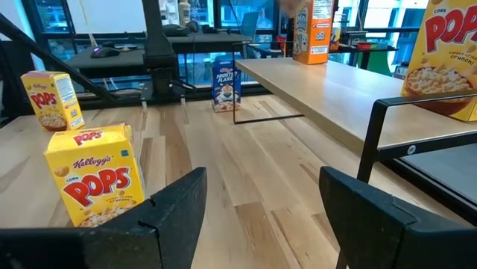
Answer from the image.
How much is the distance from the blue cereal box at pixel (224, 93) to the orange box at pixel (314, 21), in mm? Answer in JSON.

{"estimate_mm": 287}

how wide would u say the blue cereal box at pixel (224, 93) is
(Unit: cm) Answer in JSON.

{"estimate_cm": 7.4}

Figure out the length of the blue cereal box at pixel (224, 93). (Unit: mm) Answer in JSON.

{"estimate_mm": 128}

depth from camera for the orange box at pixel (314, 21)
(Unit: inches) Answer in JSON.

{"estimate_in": 16.9}

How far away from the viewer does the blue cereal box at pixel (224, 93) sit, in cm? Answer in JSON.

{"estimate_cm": 63.6}

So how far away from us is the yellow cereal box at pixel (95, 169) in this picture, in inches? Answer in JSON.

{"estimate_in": 9.4}

